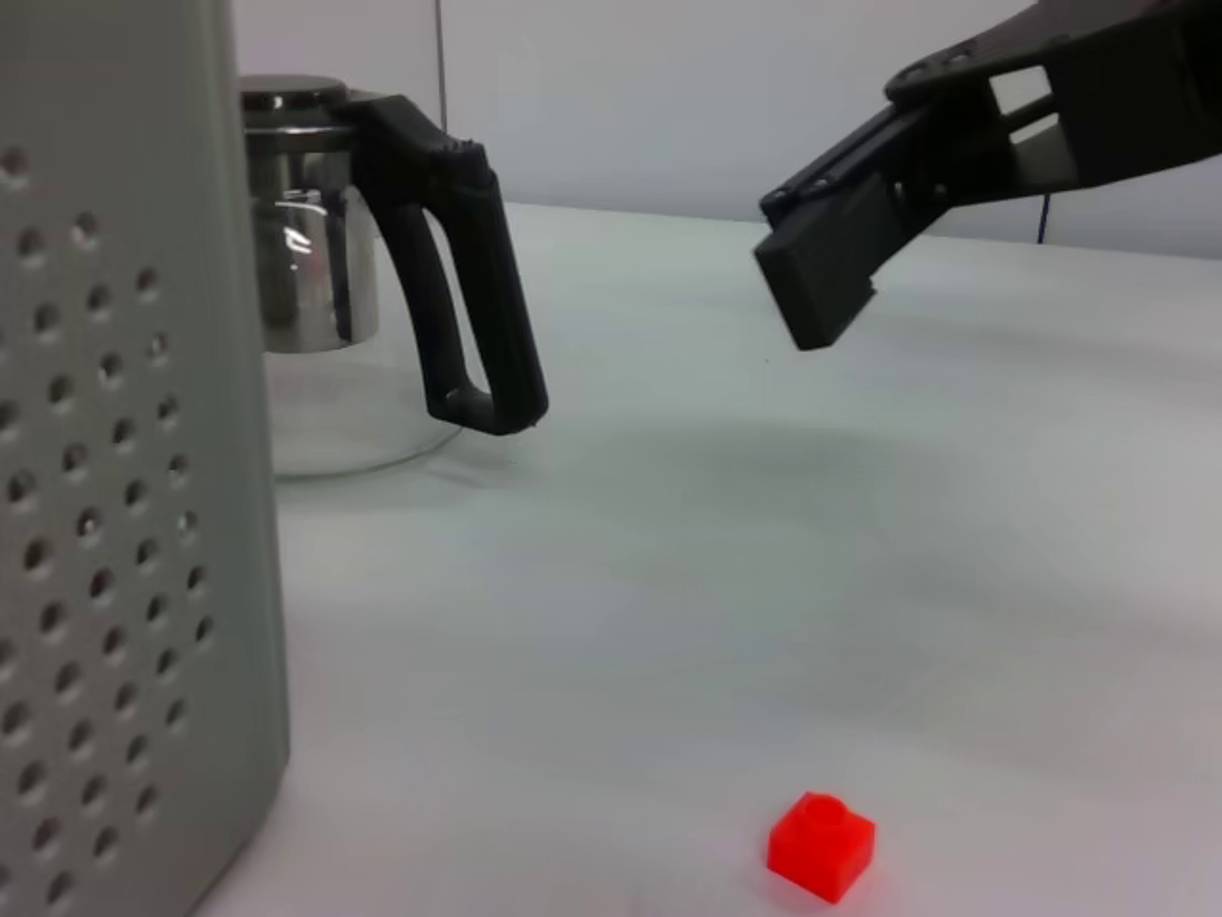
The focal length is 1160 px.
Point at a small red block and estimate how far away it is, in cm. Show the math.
Position in the image: (823, 845)
Edge pixels: (780, 818), (862, 874)
Apparent size = √((862 - 780)² + (874 - 818)²) = 99 px
Real size ≈ 1.9 cm
Distance = focal length · real size / apparent size = 1160 · 1.9 / 99 = 22.3 cm
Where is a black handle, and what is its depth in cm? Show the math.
Position in the image: (501, 297)
Edge pixels: (398, 97), (508, 433)
Apparent size = √((508 - 398)² + (433 - 97)²) = 354 px
Real size ≈ 10.9 cm
Distance = focal length · real size / apparent size = 1160 · 10.9 / 354 = 35.7 cm
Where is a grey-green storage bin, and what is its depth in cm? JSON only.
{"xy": [117, 497], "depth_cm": 17.4}
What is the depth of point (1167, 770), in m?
0.262
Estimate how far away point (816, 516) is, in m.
0.373
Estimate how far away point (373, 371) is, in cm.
44.9
